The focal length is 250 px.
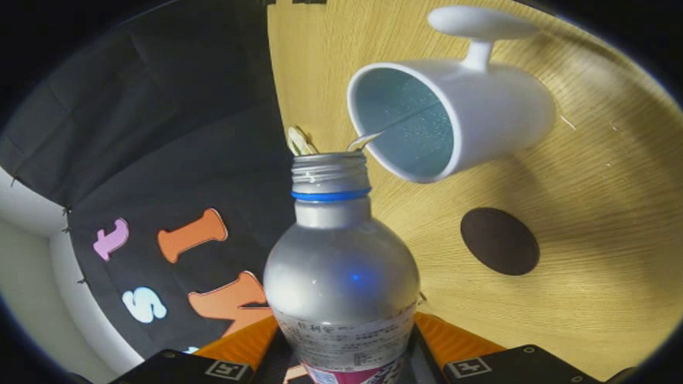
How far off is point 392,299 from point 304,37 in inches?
14.74

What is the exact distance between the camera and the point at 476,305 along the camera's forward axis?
271mm

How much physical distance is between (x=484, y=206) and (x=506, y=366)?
0.555 feet

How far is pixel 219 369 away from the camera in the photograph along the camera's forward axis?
5.7cm

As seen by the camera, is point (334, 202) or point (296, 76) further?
point (296, 76)

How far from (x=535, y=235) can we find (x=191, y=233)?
88.3cm

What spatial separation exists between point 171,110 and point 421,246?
0.84m

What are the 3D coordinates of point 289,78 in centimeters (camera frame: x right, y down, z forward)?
(-9.7, -25.3, 43.9)

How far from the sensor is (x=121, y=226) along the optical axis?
0.69 meters

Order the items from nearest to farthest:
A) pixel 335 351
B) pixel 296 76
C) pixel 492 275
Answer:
pixel 335 351
pixel 492 275
pixel 296 76

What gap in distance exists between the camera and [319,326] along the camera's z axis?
0.241 ft

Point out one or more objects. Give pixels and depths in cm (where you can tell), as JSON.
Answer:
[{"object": "dark round coaster", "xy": [498, 240], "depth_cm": 19.5}, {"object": "silver bottle", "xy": [340, 286], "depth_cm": 7.4}, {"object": "white cup", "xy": [459, 119], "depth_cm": 7.9}, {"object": "wooden table", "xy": [613, 246]}]

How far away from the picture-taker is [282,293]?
8.0cm

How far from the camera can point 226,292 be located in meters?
0.69

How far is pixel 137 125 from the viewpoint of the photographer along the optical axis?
607mm

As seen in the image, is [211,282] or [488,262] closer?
[488,262]

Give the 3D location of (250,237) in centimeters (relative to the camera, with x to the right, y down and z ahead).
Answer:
(-29.2, 16.2, 76.6)

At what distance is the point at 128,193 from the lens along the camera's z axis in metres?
0.71
